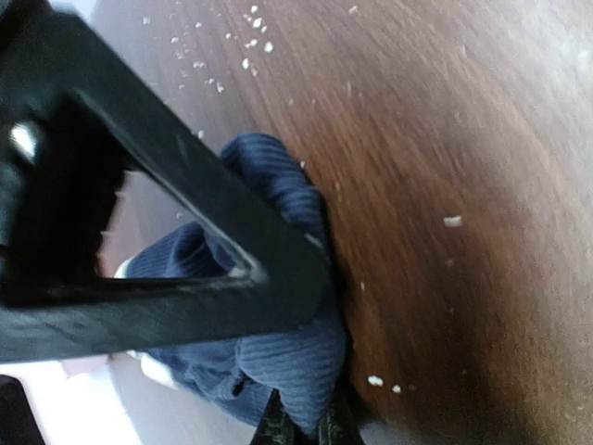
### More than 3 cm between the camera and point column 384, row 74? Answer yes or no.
yes

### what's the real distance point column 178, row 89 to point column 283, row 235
12.9 cm

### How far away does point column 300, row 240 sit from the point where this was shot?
6.3 cm

